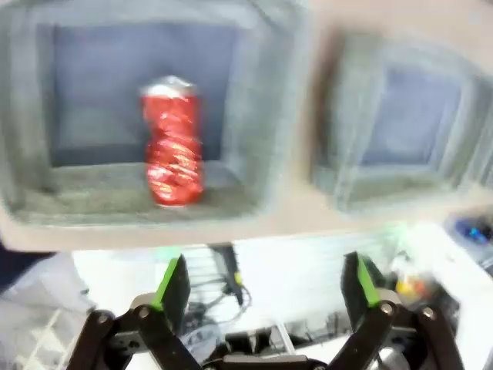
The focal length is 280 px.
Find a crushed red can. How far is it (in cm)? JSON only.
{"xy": [170, 100], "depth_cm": 23.1}
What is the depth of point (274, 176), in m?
0.267
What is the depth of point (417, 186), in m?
0.379
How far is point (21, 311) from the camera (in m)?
1.332
